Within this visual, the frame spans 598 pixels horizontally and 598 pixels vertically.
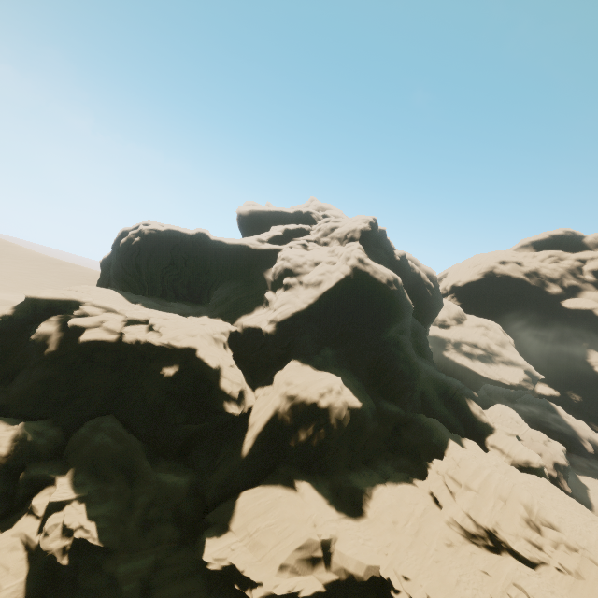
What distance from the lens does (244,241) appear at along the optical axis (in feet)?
158

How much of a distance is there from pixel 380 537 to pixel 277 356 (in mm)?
18946

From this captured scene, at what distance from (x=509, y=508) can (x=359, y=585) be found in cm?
1324

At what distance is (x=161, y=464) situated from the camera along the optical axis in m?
26.5

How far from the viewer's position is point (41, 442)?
908 inches

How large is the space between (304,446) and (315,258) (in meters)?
28.2

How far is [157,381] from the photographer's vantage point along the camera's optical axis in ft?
88.9

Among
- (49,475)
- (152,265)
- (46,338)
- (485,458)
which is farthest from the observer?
(152,265)

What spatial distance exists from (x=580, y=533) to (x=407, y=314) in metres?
28.8

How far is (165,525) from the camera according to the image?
22.0m

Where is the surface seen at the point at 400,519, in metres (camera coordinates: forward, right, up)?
(23.23, 7.88, -17.10)

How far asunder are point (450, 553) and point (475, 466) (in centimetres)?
860

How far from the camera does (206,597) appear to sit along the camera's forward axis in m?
19.3

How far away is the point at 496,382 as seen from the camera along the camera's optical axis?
7556cm

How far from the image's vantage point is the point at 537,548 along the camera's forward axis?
21141 mm

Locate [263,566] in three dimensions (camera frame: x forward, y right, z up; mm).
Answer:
(19094, -2297, -17095)

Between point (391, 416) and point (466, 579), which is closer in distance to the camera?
point (466, 579)

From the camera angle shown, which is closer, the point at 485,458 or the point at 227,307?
the point at 485,458

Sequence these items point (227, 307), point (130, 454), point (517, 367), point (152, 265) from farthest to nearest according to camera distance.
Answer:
1. point (517, 367)
2. point (152, 265)
3. point (227, 307)
4. point (130, 454)

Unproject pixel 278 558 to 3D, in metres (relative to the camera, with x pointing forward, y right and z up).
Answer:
(19.33, -1.30, -16.76)

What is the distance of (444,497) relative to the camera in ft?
79.5

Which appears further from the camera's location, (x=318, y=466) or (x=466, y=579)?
(x=318, y=466)

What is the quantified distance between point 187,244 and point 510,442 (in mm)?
56462
